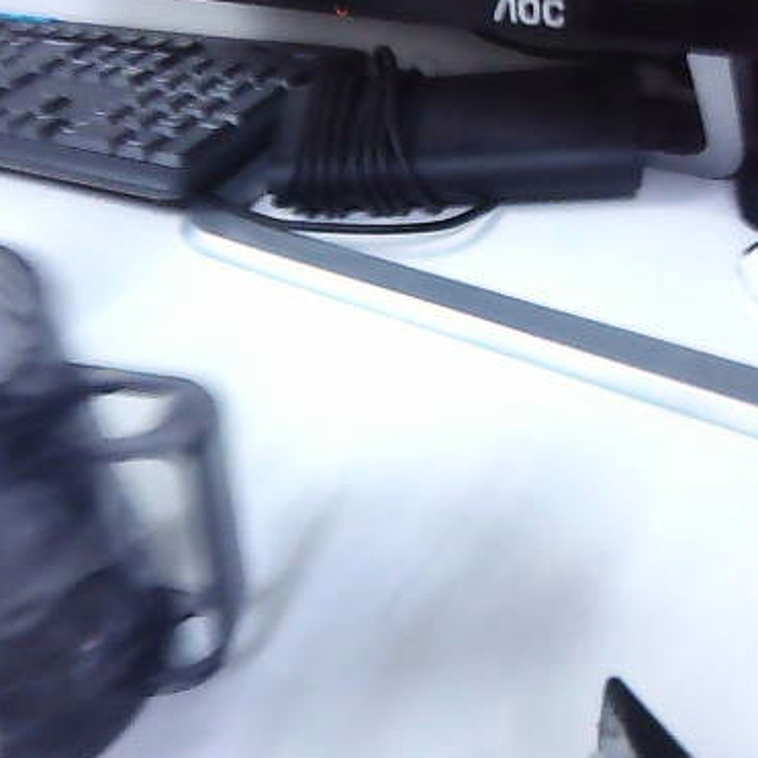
### In a straight line, how far is the black keyboard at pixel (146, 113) from the fingertips?
A: 0.348 metres B: 0.537 metres
A: 0.348 metres

